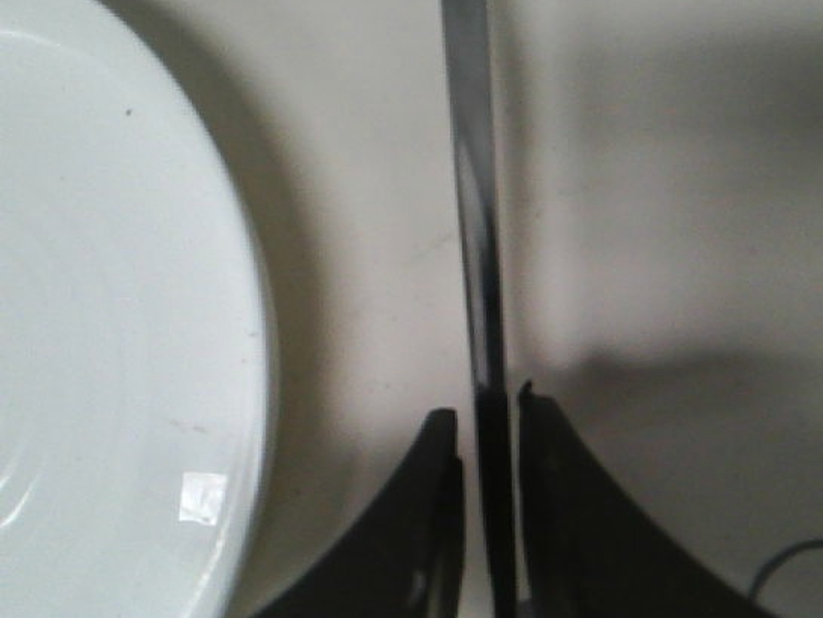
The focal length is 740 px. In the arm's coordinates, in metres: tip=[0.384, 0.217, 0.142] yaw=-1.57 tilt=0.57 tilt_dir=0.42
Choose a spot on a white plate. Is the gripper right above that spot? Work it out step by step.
White plate: at (136, 342)
Where the gripper would land: (515, 451)
Offset right in the picture ≈ -0.078 m
Offset up in the picture ≈ 0.021 m
Picture right, in the arm's axes = (cos(yaw), sin(yaw)) = (cos(-1.57), sin(-1.57)) = (0.001, -1.000)
Picture up, in the arm's axes = (-sin(yaw), cos(yaw)) = (1.000, 0.001)
Move = offset right × picture right + offset up × picture up = -0.078 × (0.001, -1.000) + 0.021 × (1.000, 0.001) = (0.021, 0.078) m
New position = tip + move = (0.384, 0.217) + (0.021, 0.078) = (0.405, 0.295) m
Distance to move = √(0.021² + 0.078²) = 0.081 m
Lined up (within 0.02 m)? 0.081 ≥ 0.02, so no
